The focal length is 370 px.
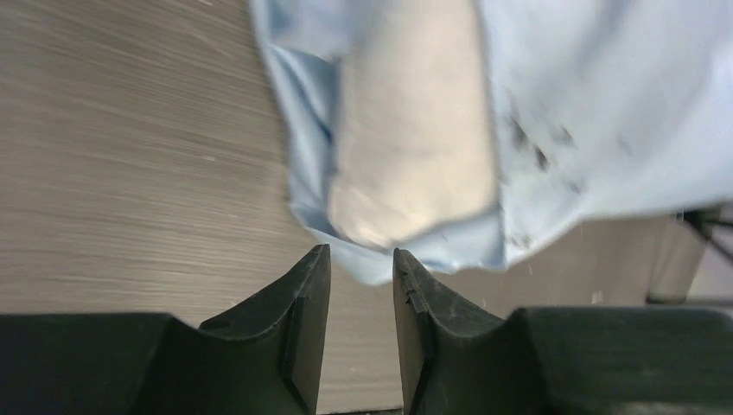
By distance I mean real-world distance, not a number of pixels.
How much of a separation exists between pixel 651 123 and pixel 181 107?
10.78 inches

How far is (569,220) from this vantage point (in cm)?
21.7

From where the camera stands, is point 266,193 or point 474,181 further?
point 266,193

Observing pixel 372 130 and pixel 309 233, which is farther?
pixel 309 233

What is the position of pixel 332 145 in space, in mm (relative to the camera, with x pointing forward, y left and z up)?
(275, 25, 47)

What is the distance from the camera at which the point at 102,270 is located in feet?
0.821

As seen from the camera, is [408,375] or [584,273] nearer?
[408,375]

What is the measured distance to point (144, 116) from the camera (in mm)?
241

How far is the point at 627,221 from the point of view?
1.718ft

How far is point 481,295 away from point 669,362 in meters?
0.414

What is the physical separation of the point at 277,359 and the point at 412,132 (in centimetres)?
16.4

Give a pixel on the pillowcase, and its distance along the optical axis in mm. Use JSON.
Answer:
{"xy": [605, 113], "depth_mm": 179}

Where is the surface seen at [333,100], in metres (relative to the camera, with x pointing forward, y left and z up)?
(0.267, 0.024, 0.078)

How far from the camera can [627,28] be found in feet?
0.544

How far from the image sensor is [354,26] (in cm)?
17.9

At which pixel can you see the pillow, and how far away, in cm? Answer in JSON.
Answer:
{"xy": [416, 147], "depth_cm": 21.0}

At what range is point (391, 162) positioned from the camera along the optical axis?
220 millimetres

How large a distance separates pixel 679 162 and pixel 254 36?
270 millimetres

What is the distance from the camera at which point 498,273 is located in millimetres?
428
